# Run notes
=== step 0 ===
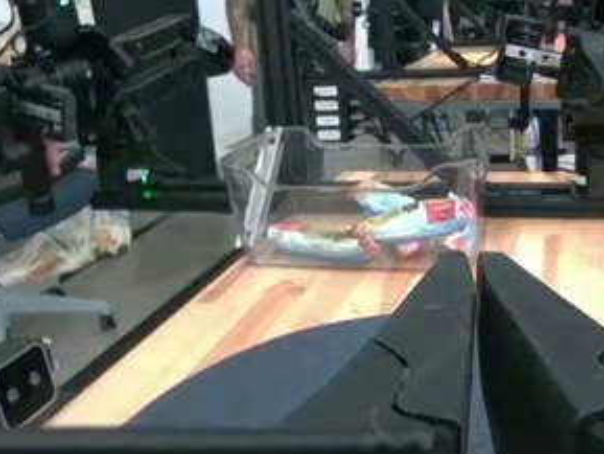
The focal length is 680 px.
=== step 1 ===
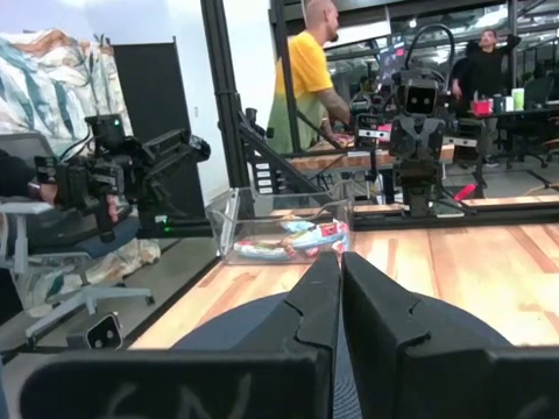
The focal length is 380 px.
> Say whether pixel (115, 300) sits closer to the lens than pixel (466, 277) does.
no
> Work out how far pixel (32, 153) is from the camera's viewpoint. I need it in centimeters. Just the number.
234.8
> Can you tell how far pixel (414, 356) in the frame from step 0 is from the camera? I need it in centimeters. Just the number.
7.1
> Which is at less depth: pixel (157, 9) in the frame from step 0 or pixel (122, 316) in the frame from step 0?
pixel (122, 316) in the frame from step 0
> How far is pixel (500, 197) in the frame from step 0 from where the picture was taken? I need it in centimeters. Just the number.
75.8
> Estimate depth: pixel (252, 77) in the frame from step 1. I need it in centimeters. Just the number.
372.2
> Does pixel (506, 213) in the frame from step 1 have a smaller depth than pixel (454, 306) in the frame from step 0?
no
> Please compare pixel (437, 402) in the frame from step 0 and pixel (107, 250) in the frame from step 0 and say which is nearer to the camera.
pixel (437, 402) in the frame from step 0
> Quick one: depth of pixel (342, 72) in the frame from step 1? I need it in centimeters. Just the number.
450.0
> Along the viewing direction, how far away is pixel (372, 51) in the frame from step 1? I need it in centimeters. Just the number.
436.8
